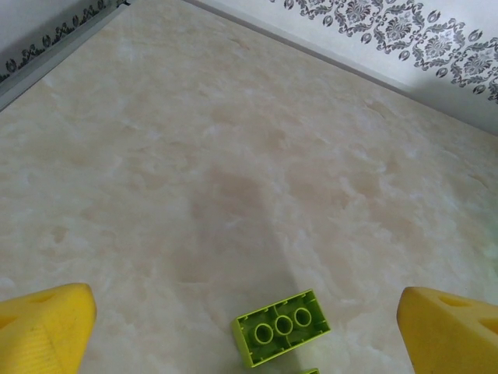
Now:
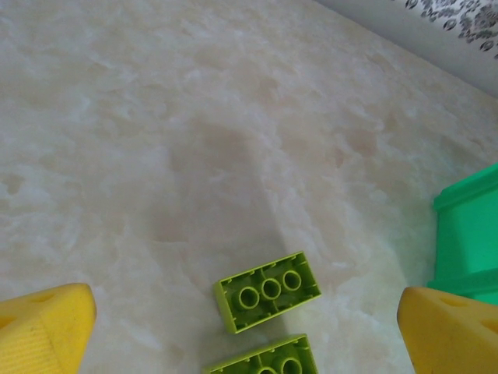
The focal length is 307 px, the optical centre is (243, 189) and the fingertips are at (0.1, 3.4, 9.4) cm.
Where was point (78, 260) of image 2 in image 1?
[113, 300]
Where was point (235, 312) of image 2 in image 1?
[251, 347]
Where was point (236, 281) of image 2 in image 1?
[252, 318]
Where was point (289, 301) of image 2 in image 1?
[301, 337]
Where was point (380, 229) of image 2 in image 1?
[387, 266]
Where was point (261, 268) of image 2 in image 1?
[274, 305]
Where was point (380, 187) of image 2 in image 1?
[385, 226]
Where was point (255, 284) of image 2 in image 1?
[269, 321]
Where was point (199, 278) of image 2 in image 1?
[218, 315]
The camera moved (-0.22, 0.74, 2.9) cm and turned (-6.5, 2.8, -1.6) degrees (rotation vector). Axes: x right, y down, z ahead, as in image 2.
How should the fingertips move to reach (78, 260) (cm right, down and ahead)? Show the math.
Same point in image 1: (113, 300)
Lens distortion: small
Without the rotation = (113, 300) rotated by (6.5, -2.8, 1.6) degrees = (97, 260)
Parallax in x = 97 - 78 = 19 px
Pixels from centre = 97 - 243 = -146 px
Depth = (focal length × move right - pixels from centre × move ahead) / parallax = (307 × (-0.22) - (-146) × 2.9) / 19 = (-67.54 - (-423.4)) / 19 = 355.86 / 19 = 18.7 cm
Right of the camera = (x - centre x) × depth / focal length = (78 - 243) × 18.7 / 307 = -10.1 cm
Down from the camera = (y - centre y) × depth / focal length = (260 - 189) × 18.7 / 307 = 4.3 cm
Offset = (right, down, depth) - fingertips = (-10.1, 4.3, 18.7) - (0.1, 3.4, 9.4) = (-10.2, 0.9, 9.3) cm
Between the fingers? no
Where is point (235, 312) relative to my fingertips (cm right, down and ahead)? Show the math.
Same point in image 1: (251, 347)
Lens distortion: small
Without the rotation = (251, 347) rotated by (6.5, -2.8, 1.6) degrees = (232, 305)
Parallax in y = 305 - 312 = -7 px, too small to triangulate
Depth by eye ≈ 19.2 cm
Right of the camera = (x - centre x) × depth / focal length = (235 - 243) × 19.2 / 307 = -0.5 cm
Down from the camera = (y - centre y) × depth / focal length = (312 - 189) × 19.2 / 307 = 7.7 cm
Offset = (right, down, depth) - fingertips = (-0.5, 7.7, 19.2) - (0.1, 3.4, 9.4) = (-0.6, 4.3, 9.8) cm
Between the fingers? no
